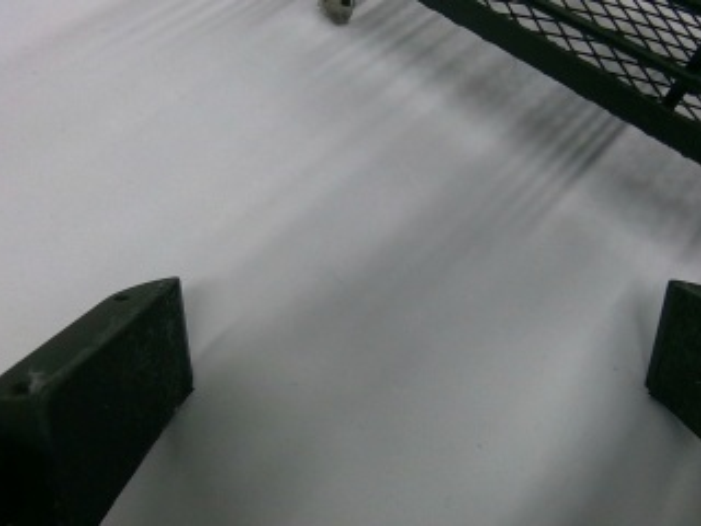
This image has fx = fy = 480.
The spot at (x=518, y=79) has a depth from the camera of 6 in.
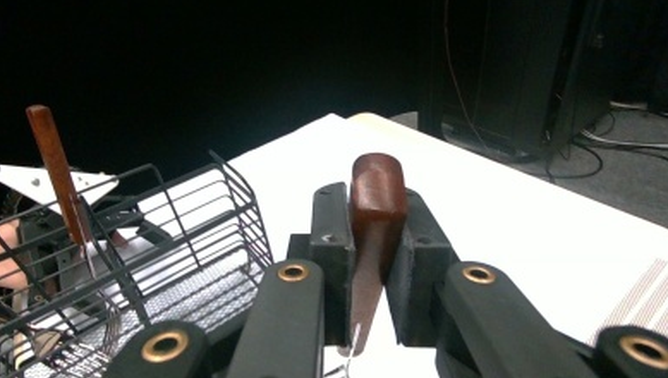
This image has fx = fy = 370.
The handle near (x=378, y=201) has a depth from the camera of 3 in.
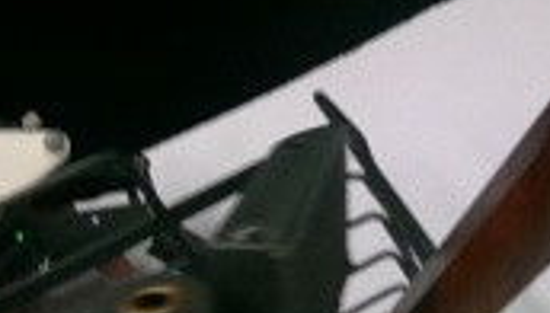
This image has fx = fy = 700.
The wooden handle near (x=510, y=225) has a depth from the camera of 3 in.
